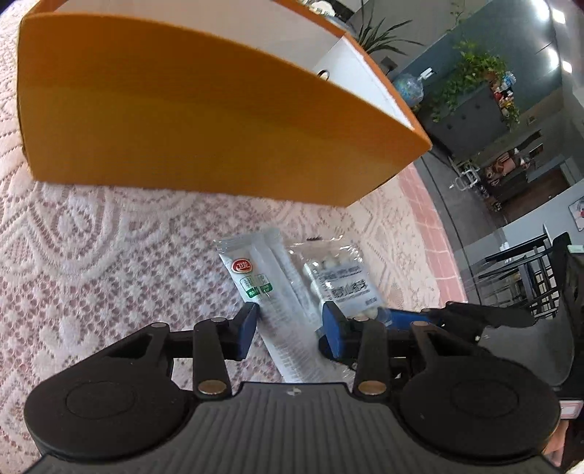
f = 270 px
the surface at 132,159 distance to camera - 0.14 meters
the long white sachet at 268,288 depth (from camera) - 0.18 meters
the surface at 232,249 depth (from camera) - 0.19 meters
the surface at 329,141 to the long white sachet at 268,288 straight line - 0.11 meters
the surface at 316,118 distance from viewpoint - 0.15 meters
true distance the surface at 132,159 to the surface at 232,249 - 0.09 meters
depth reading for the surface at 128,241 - 0.15 meters
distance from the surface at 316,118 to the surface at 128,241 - 0.14 meters
